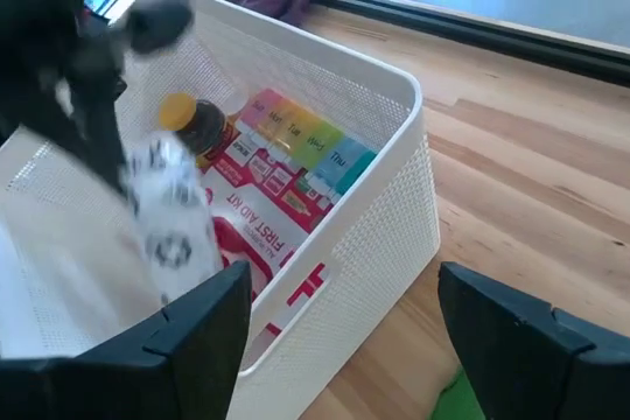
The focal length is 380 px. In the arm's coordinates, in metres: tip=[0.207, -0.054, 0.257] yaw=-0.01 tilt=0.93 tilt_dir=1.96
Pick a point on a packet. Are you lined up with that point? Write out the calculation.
Packet: pixel (168, 216)
Spot straight below the gripper: (473, 361)
Offset right in the picture ≈ -0.153 m
Offset up in the picture ≈ 0.079 m
Picture right, in the arm's axes = (cos(yaw), sin(yaw)) = (cos(-0.01), sin(-0.01)) = (1.000, -0.010)
Picture up, in the arm's axes = (-sin(yaw), cos(yaw)) = (0.010, 1.000)
Move = offset right * picture right + offset up * picture up = -0.153 * (1.000, -0.010) + 0.079 * (0.010, 1.000) = (-0.152, 0.081) m
Target = tip + move = (0.207, -0.054) + (-0.152, 0.081) = (0.055, 0.027) m
Length of the move = sqrt((-0.152)^2 + 0.081^2) = 0.172 m
Lined up (within 0.02 m)? 0.172 >= 0.02, so no
